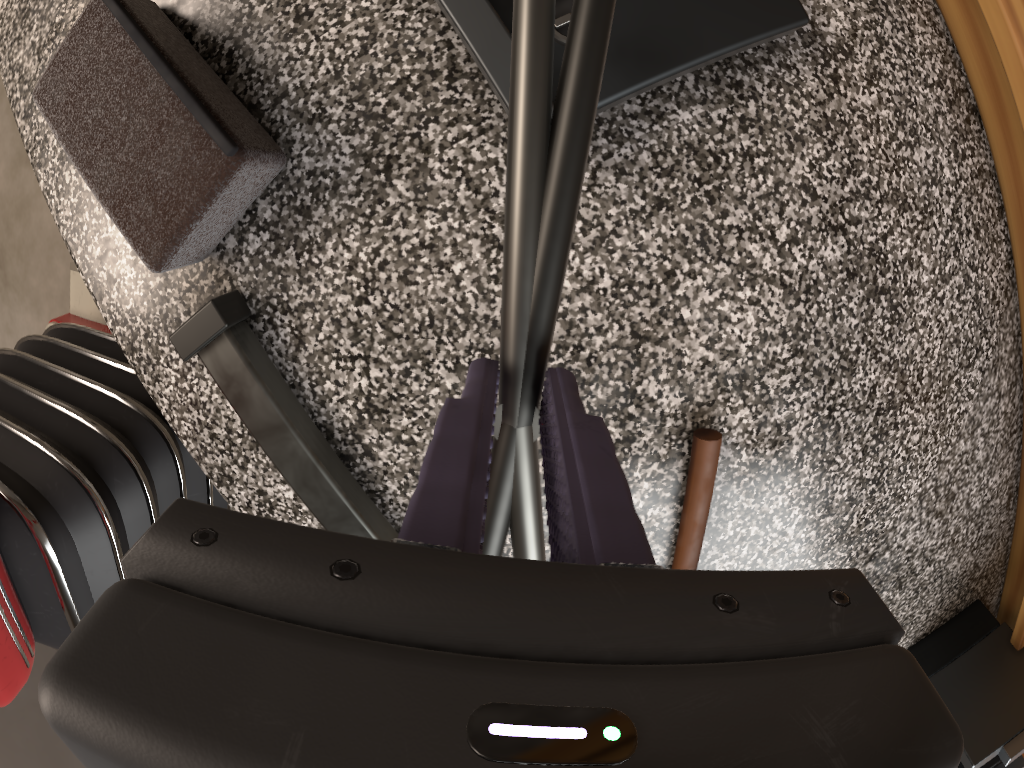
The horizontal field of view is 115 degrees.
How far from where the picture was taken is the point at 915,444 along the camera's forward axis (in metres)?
0.495

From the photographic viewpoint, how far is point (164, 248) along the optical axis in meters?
0.340

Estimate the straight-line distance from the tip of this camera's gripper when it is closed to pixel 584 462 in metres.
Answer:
0.081

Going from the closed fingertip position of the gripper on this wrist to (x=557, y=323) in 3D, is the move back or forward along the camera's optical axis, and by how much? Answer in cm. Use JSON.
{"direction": "forward", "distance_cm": 24.4}

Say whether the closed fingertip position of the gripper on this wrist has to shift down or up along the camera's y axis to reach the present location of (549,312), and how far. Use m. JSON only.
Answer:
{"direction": "up", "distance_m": 0.030}

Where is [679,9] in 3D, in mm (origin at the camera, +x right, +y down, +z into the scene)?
(130, -291, 308)

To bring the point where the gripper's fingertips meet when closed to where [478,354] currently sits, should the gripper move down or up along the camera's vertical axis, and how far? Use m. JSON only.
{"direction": "up", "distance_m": 0.029}

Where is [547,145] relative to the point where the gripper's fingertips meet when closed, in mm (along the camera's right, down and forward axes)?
(10, -90, -34)

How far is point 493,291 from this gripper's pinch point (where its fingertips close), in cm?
25.0

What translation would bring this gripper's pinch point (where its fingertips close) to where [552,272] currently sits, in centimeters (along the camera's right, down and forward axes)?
(1.2, -4.4, -2.2)

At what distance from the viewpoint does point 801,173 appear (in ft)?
1.299

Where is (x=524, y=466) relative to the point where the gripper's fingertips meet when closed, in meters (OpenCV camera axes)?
(0.002, 0.032, 0.006)

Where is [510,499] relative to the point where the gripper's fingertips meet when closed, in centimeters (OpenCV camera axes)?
(-0.4, 4.8, 1.4)

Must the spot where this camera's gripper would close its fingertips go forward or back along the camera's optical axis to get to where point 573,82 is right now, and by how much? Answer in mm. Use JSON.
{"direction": "back", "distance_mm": 46}

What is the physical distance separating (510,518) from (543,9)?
8.45 inches

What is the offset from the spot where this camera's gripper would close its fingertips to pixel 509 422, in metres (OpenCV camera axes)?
(-0.004, 0.013, -0.001)

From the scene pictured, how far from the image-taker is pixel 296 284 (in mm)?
441

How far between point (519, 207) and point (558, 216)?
0.57 inches

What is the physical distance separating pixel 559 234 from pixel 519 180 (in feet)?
0.081

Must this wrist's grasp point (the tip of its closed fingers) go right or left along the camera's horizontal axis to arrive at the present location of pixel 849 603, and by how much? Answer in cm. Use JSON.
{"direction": "right", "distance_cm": 5.6}
